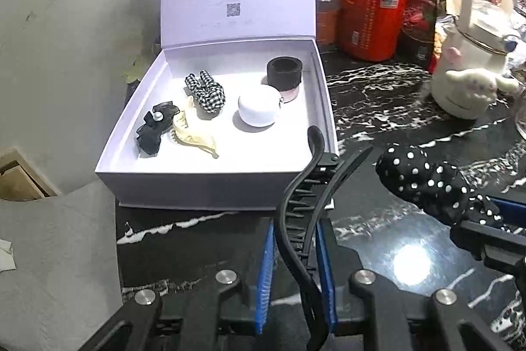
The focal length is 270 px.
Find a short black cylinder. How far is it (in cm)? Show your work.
Pixel: (285, 71)
Endpoints: (266, 75), (301, 76)
Size in the image = √((301 − 266)² + (76 − 75)²) = 35 px
True size ≈ 4.1 cm
Distance from the camera = focal length × true size ÷ size in the image = 270 × 4.1 ÷ 35 = 31.6 cm
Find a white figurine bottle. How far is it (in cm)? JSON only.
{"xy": [474, 67], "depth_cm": 25.7}
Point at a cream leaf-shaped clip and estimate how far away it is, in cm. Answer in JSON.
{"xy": [196, 134], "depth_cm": 28.1}
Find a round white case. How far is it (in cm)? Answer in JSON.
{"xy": [259, 110], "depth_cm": 28.4}
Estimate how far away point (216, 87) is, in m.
0.322
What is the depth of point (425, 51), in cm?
39.4
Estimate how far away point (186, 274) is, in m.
0.201
